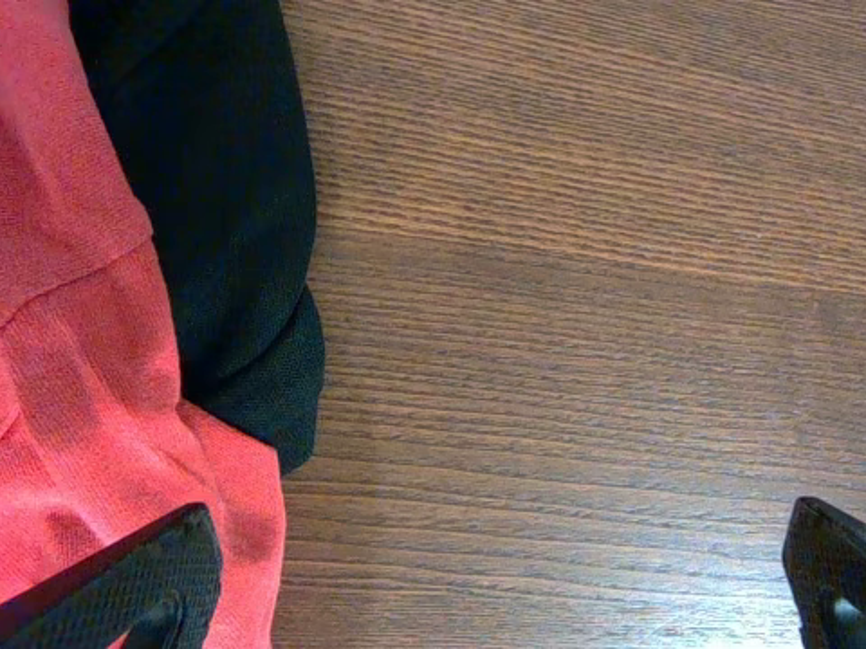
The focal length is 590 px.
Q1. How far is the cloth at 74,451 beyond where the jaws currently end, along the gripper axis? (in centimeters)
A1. 2.2 cm.

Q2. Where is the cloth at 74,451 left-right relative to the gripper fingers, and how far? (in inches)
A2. 3.4 in left.

